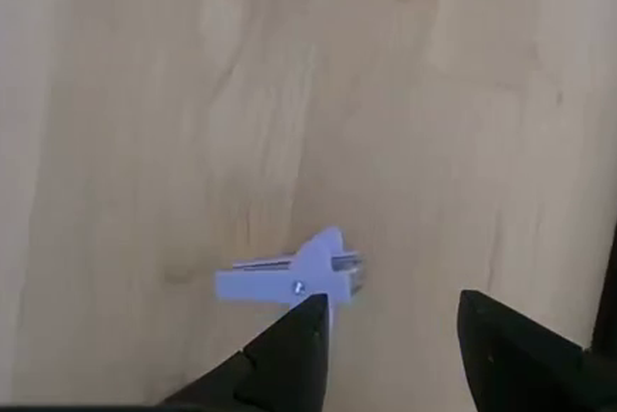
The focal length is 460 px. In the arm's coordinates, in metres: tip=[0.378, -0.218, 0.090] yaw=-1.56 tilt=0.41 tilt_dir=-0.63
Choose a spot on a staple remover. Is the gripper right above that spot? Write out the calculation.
Staple remover: at (294, 276)
Going straight down, the gripper lands at: (347, 284)
Gap right in the picture ≈ -0.016 m
Gap up in the picture ≈ 0.002 m
Picture right, in the arm's axes = (cos(yaw), sin(yaw)) = (cos(-1.56), sin(-1.56)) = (0.011, -1.000)
Picture up, in the arm's axes = (-sin(yaw), cos(yaw)) = (1.000, 0.011)
Move = gap right · picture right + gap up · picture up = -0.016 · (0.011, -1.000) + 0.002 · (1.000, 0.011) = (0.002, 0.016) m
New position = tip + move = (0.378, -0.218) + (0.002, 0.016) = (0.380, -0.202) m
Length of the move = √(0.002² + 0.016²) = 0.016 m
Lined up (within 0.02 m)? 0.016 < 0.02, so yes
